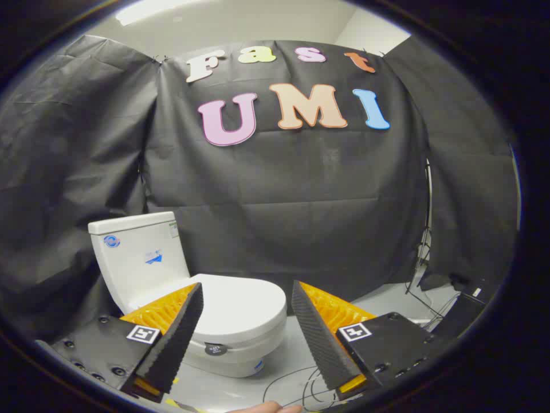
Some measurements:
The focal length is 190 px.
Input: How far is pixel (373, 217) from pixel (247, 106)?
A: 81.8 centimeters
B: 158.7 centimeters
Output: A
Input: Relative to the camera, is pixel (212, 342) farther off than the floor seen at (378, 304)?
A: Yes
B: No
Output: B
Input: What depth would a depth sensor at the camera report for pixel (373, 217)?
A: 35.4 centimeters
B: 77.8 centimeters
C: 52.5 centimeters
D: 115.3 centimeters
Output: B
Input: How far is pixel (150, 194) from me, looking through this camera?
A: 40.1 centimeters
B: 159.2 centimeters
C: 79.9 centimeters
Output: C
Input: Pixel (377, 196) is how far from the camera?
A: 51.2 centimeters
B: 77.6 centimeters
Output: B
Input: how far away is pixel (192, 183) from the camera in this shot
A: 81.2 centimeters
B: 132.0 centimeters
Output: A
